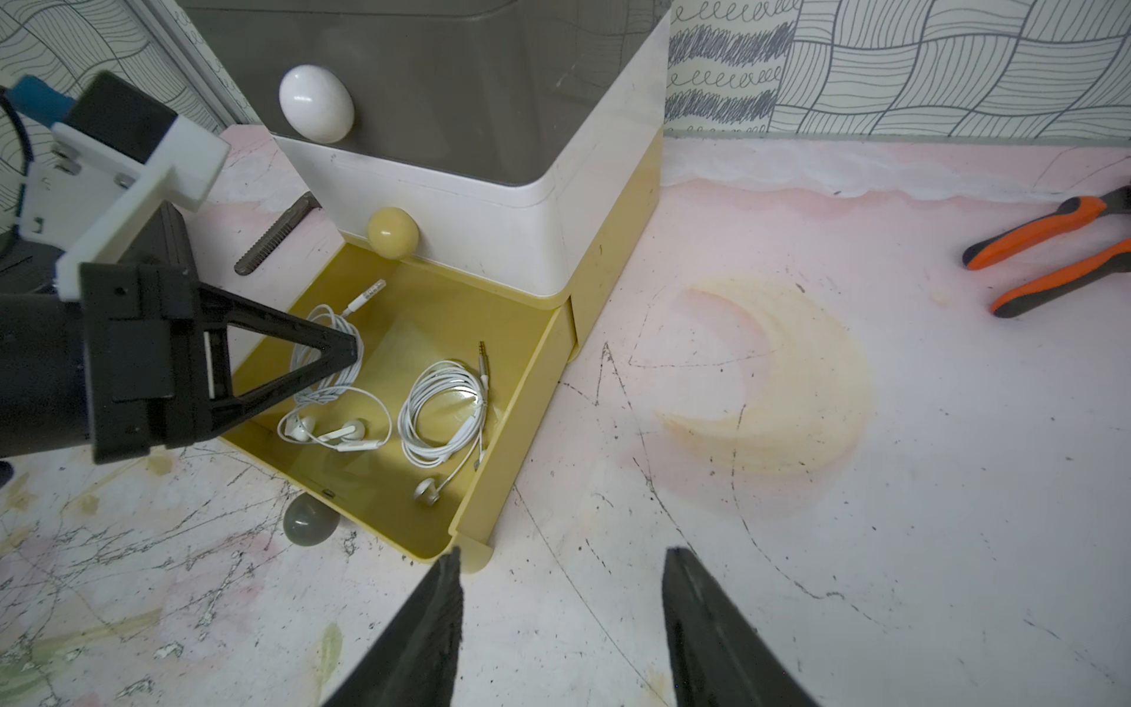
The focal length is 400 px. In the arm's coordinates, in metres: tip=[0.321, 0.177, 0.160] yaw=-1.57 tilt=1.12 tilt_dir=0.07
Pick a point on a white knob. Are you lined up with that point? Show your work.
White knob: pixel (316, 101)
Spot straight below the gripper: (597, 626)
Gap right in the picture ≈ -0.103 m
Gap up in the picture ≈ 0.162 m
Picture right, in the arm's axes = (cos(yaw), sin(yaw)) = (cos(-1.57), sin(-1.57)) = (0.001, -1.000)
Picture up, in the arm's axes = (-sin(yaw), cos(yaw)) = (1.000, 0.001)
Move = gap right * picture right + gap up * picture up = -0.103 * (0.001, -1.000) + 0.162 * (1.000, 0.001) = (0.162, 0.103) m
Target = tip + move = (0.321, 0.177) + (0.162, 0.103) = (0.483, 0.280) m
Distance to move = sqrt(0.162^2 + 0.103^2) = 0.192 m
Lined up (within 0.02 m)? 0.192 >= 0.02, so no
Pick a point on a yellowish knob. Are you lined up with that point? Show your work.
Yellowish knob: pixel (394, 231)
Spot straight below the gripper: (597, 626)
Gap right in the picture ≈ -0.101 m
Gap up in the picture ≈ 0.167 m
Picture right, in the arm's axes = (cos(yaw), sin(yaw)) = (cos(-1.57), sin(-1.57)) = (0.001, -1.000)
Picture up, in the arm's axes = (-sin(yaw), cos(yaw)) = (1.000, 0.001)
Move = gap right * picture right + gap up * picture up = -0.101 * (0.001, -1.000) + 0.167 * (1.000, 0.001) = (0.167, 0.101) m
Target = tip + move = (0.321, 0.177) + (0.167, 0.101) = (0.488, 0.278) m
Distance to move = sqrt(0.167^2 + 0.101^2) = 0.195 m
Lined up (within 0.02 m)? 0.195 >= 0.02, so no
